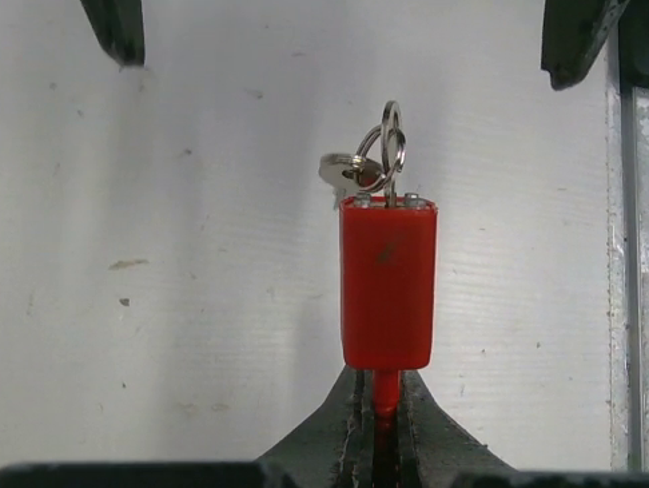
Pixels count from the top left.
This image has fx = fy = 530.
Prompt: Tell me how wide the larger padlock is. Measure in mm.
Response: 17 mm

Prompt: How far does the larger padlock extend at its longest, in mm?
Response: 30 mm

